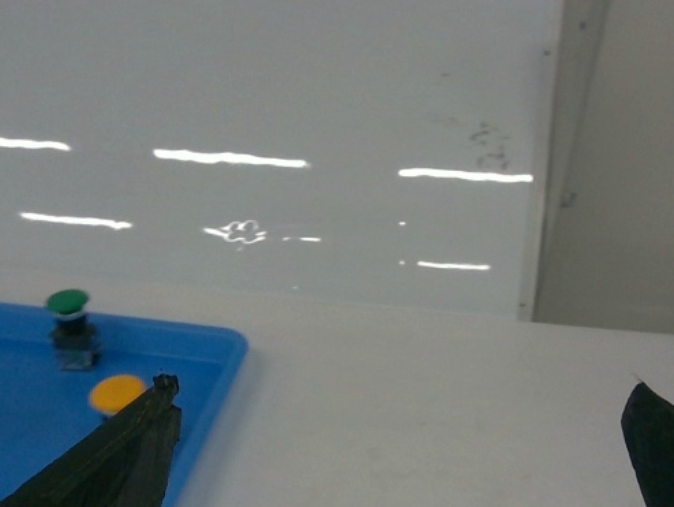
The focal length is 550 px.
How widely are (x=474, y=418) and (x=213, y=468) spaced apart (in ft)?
0.81

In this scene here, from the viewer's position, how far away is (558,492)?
17.39 inches

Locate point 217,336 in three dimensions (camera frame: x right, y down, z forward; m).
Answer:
(-0.123, 0.087, 0.559)

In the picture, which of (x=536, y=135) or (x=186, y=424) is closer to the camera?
(x=186, y=424)

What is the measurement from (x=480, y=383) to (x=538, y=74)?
0.39 meters

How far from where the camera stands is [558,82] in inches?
26.46

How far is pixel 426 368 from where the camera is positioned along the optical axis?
0.58m

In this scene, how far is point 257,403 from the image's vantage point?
1.690 feet

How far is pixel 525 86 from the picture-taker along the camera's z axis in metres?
0.68

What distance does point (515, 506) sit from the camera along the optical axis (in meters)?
0.43

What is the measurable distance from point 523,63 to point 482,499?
1.695 ft

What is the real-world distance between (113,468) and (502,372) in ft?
1.84

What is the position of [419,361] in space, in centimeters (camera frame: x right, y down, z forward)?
(9.1, 12.0, 59.2)

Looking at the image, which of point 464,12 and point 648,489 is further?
point 464,12

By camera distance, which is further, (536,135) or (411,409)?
(536,135)

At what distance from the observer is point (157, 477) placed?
0.09m

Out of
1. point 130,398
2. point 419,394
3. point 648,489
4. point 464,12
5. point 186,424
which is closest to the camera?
point 648,489

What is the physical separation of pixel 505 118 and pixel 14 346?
62.5cm

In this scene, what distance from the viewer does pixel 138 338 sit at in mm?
568

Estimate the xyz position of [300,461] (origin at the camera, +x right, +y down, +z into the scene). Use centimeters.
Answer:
(-3.1, 17.9, 45.8)

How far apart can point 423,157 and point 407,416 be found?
1.096ft

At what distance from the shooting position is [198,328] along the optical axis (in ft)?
1.87

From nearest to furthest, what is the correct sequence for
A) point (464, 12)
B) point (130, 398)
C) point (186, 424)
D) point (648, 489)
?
point (648, 489) → point (130, 398) → point (186, 424) → point (464, 12)
